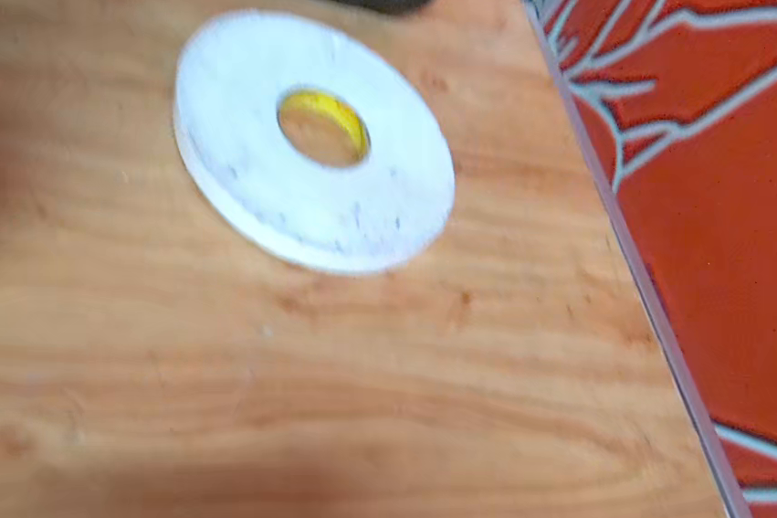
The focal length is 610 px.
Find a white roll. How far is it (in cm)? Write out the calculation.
Position in the image: (352, 219)
Endpoints: (182, 54), (438, 234)
Size in pixels = sqrt((438 - 182)^2 + (234 - 54)^2) = 313 px
Real size: about 12.2 cm
Distance = focal length * real size / size in pixels = 610 * 12.2 / 313 = 23.8 cm
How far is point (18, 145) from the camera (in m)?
0.209
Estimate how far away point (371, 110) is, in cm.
27.0
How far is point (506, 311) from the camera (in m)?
0.255
